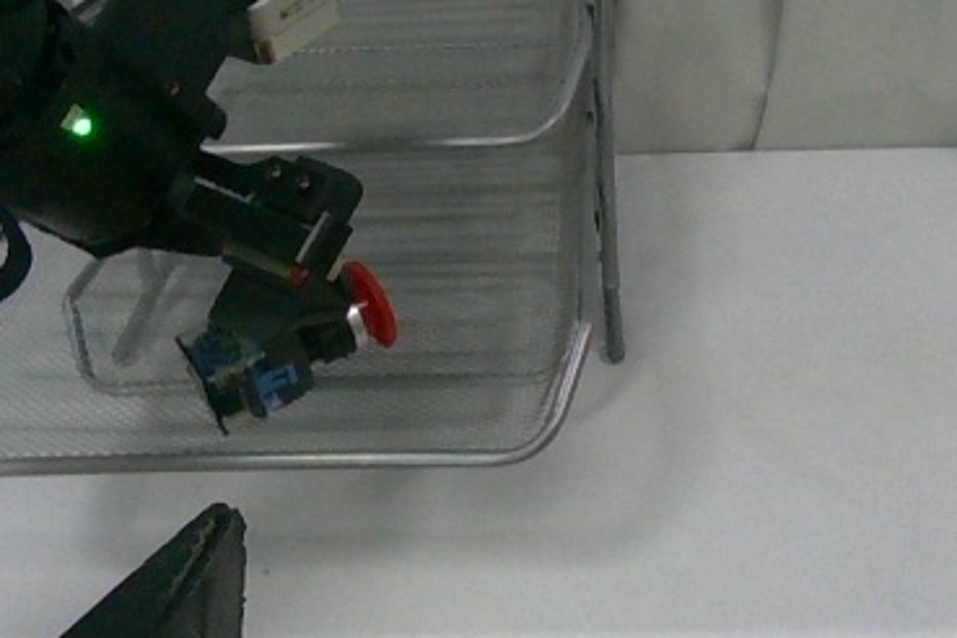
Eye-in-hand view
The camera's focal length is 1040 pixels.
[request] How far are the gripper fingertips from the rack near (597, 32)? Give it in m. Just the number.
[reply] 0.409
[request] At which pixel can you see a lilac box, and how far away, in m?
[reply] not found
